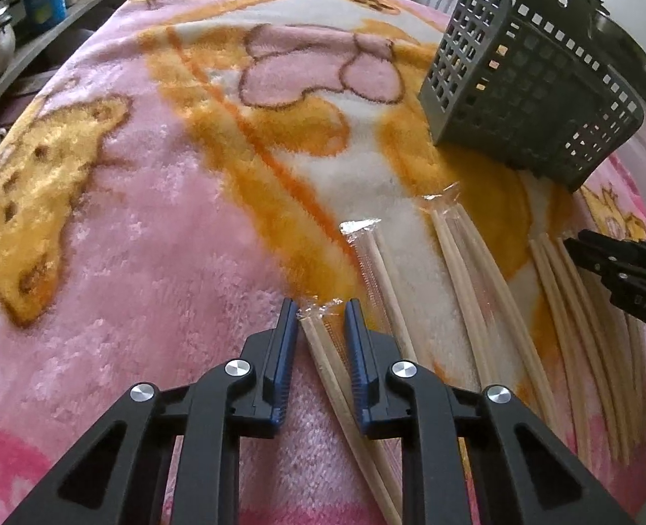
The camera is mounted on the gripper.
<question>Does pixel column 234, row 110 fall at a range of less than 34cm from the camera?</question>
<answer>Yes.</answer>
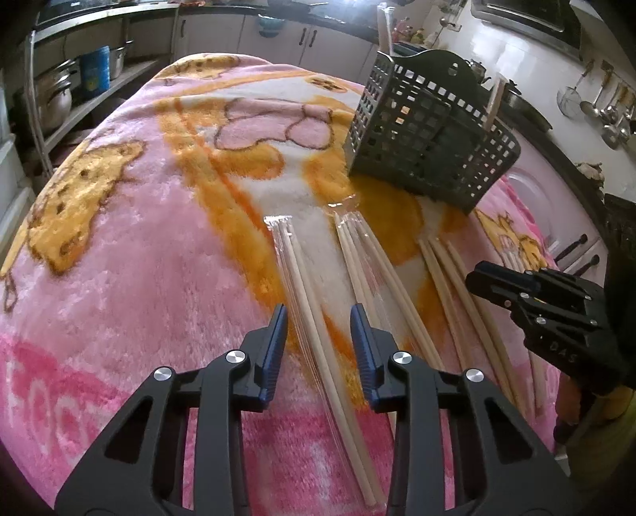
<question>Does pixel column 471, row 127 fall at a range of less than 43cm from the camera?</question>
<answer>Yes.</answer>
